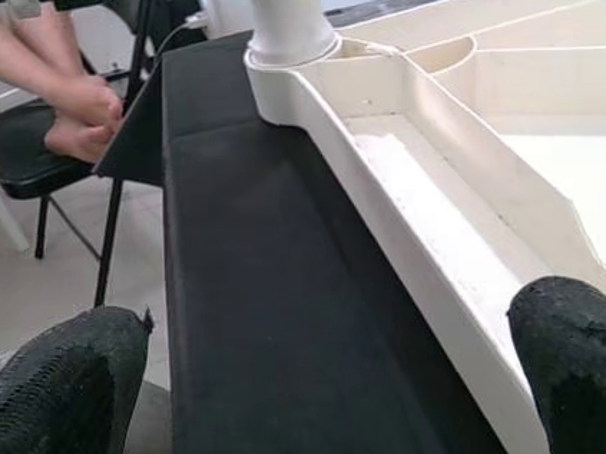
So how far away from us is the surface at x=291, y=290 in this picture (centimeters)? Somewhere near 24 cm.
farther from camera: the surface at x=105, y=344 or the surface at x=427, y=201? The surface at x=427, y=201.
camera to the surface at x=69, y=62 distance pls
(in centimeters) Depth: 91 cm.
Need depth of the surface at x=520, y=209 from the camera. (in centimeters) Roughly 22 cm from the viewpoint.
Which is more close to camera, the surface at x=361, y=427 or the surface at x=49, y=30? Closer: the surface at x=361, y=427
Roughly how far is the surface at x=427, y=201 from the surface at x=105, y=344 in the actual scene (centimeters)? About 19 cm.
